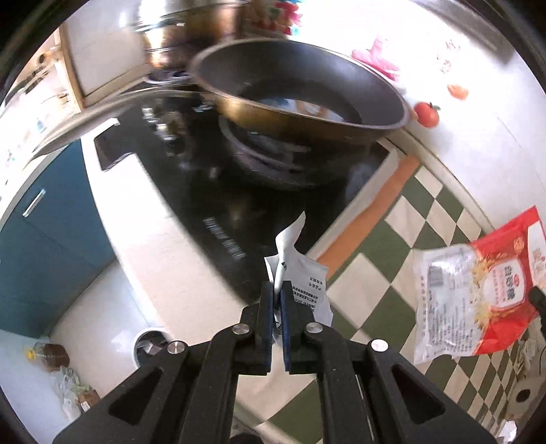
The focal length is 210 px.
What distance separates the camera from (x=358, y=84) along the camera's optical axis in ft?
0.959

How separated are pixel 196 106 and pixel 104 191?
0.279 metres

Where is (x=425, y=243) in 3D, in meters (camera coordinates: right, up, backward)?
(0.275, -0.022, -0.300)

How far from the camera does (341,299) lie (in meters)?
0.246

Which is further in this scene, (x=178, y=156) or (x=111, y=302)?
(x=111, y=302)

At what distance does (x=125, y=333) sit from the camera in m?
0.788

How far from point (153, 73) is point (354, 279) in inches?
27.46

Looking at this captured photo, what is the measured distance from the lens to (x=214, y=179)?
12.48 inches

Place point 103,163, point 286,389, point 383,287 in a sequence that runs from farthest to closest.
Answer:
point 103,163 > point 383,287 > point 286,389

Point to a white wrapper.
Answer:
(300, 273)

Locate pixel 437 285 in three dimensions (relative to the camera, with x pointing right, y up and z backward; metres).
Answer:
(0.280, -0.091, -0.262)

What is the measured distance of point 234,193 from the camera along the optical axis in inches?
12.17

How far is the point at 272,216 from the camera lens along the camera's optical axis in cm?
29.8

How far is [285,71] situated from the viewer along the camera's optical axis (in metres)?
0.341

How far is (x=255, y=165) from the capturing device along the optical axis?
0.324m

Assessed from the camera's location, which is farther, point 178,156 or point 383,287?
point 178,156

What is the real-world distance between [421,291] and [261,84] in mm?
481

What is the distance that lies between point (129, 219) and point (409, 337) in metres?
0.467
